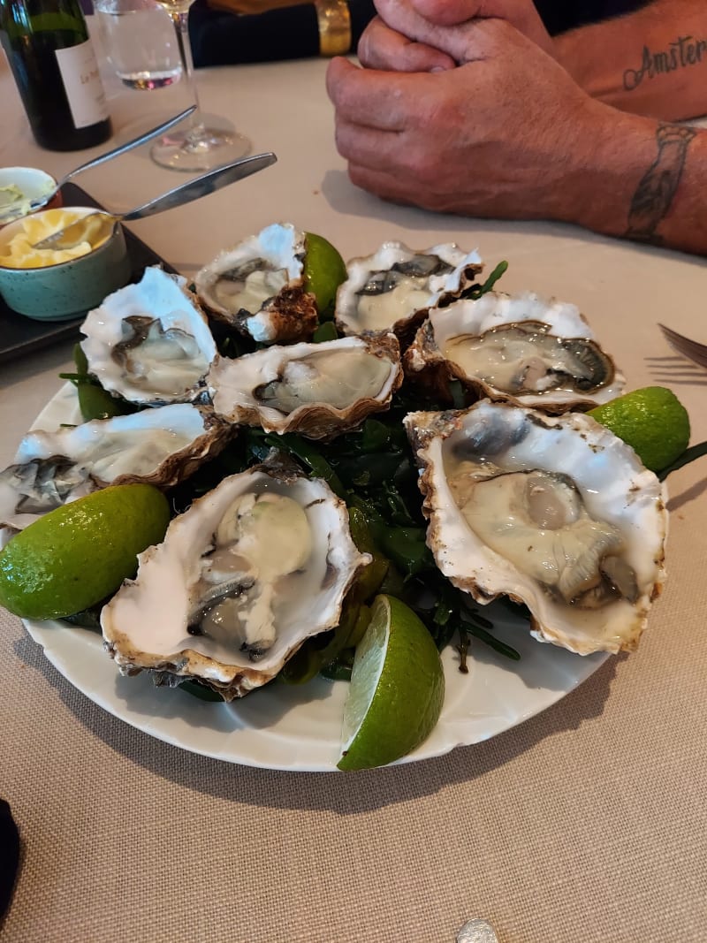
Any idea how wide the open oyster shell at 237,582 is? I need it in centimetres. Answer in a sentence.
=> The span of the open oyster shell at 237,582 from edge to edge is 7.3 cm.
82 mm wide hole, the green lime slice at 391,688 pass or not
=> Yes.
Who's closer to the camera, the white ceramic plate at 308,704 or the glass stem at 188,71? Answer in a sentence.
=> Looking at the white ceramic plate at 308,704 and the glass stem at 188,71, what sits nearer the lens is the white ceramic plate.
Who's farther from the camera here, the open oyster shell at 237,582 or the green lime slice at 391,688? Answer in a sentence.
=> Comparing the open oyster shell at 237,582 with the green lime slice at 391,688, the object at greater depth is the open oyster shell.
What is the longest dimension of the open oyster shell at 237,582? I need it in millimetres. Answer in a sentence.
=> The length of the open oyster shell at 237,582 is about 113 mm.
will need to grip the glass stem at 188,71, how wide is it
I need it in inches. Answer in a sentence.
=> In reality, the glass stem at 188,71 is 0.3 in wide.
